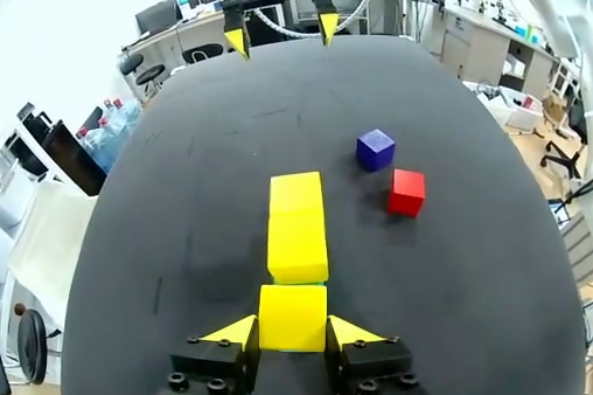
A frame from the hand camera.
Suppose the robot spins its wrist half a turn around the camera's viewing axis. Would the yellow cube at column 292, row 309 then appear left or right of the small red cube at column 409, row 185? right
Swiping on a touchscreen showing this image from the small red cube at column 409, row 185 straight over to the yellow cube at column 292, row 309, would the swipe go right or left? left
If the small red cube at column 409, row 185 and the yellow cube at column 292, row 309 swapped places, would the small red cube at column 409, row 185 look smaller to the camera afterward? no
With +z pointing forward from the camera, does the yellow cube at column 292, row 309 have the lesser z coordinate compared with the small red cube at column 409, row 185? yes
